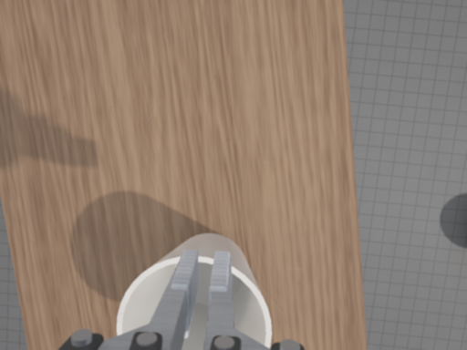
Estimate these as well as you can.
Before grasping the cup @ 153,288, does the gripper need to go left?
Yes
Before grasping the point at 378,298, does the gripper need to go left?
No
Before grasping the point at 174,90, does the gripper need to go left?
Yes
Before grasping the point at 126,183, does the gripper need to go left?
Yes
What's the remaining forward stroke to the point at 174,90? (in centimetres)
16
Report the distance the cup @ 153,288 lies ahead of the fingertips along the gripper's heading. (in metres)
0.10
